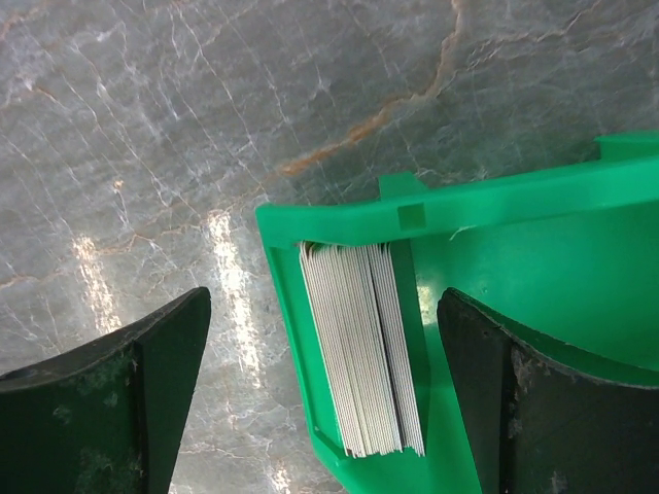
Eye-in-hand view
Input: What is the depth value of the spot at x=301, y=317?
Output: It's 16.1 cm away.
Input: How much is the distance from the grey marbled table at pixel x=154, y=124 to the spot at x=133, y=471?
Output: 14.7 cm
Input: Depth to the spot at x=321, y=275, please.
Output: About 13.6 cm.
